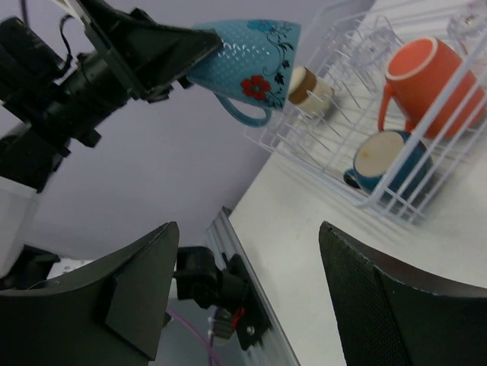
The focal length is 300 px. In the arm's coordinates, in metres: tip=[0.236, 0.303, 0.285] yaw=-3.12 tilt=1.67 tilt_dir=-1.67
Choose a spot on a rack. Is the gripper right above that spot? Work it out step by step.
Rack: at (322, 144)
Going straight down, the gripper lands at: (484, 351)
Gap right in the picture ≈ -0.069 m
Gap up in the picture ≈ 0.376 m
Picture right, in the arm's axes = (cos(yaw), sin(yaw)) = (cos(-3.12), sin(-3.12)) = (-1.000, -0.022)
Picture up, in the arm's axes = (-sin(yaw), cos(yaw)) = (0.022, -1.000)
Move = gap right × picture right + gap up × picture up = -0.069 × (-1.000, -0.022) + 0.376 × (0.022, -1.000) = (0.077, -0.374) m
Target = tip + move = (0.236, 0.303) + (0.077, -0.374) = (0.313, -0.071) m
Distance to move = √(0.077² + (-0.374)²) = 0.382 m
Lined up (within 0.02 m)? 0.382 ≥ 0.02, so no
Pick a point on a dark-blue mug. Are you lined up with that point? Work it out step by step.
Dark-blue mug: at (377, 152)
Going straight down, the gripper lands at: (484, 351)
Gap right in the picture ≈ 0.027 m, after correcting for the viewing angle (in raw pixels, the point is left of the landing spot)
Gap up in the picture ≈ 0.183 m
Picture right, in the arm's axes = (cos(yaw), sin(yaw)) = (cos(-3.12), sin(-3.12)) = (-1.000, -0.022)
Picture up, in the arm's axes = (-sin(yaw), cos(yaw)) = (0.022, -1.000)
Move = gap right × picture right + gap up × picture up = 0.027 × (-1.000, -0.022) + 0.183 × (0.022, -1.000) = (-0.023, -0.184) m
Target = tip + move = (0.236, 0.303) + (-0.023, -0.184) = (0.213, 0.119) m
Distance to move = √((-0.023)² + (-0.184)²) = 0.185 m
Lined up (within 0.02 m)? 0.185 ≥ 0.02, so no
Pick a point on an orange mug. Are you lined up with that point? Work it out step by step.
Orange mug: at (423, 65)
Going straight down, the gripper lands at: (484, 351)
Gap right in the picture ≈ 0.117 m, after correcting for the viewing angle (in raw pixels, the point is left of the landing spot)
Gap up in the picture ≈ 0.209 m
Picture right, in the arm's axes = (cos(yaw), sin(yaw)) = (cos(-3.12), sin(-3.12)) = (-1.000, -0.022)
Picture up, in the arm's axes = (-sin(yaw), cos(yaw)) = (0.022, -1.000)
Move = gap right × picture right + gap up × picture up = 0.117 × (-1.000, -0.022) + 0.209 × (0.022, -1.000) = (-0.112, -0.212) m
Target = tip + move = (0.236, 0.303) + (-0.112, -0.212) = (0.124, 0.091) m
Distance to move = √((-0.112)² + (-0.212)²) = 0.240 m
Lined up (within 0.02 m)? 0.240 ≥ 0.02, so no
